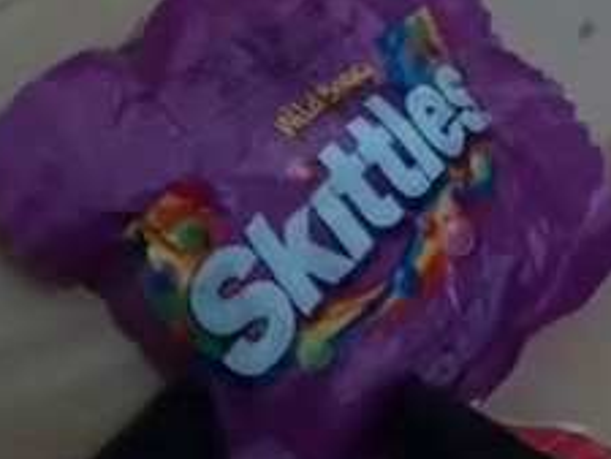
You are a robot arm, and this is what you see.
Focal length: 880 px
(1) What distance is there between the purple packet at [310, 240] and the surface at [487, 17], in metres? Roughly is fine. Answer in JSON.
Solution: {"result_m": 0.05}
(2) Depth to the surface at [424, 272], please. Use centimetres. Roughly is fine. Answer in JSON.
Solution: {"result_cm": 11}
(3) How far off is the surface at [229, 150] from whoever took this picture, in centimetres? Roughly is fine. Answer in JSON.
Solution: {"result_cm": 11}
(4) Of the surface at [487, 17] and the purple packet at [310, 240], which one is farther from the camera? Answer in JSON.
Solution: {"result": "surface at [487, 17]"}
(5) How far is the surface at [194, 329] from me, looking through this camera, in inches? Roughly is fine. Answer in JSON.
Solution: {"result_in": 4}
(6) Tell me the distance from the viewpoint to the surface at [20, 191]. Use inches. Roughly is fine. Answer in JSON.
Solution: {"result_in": 4}
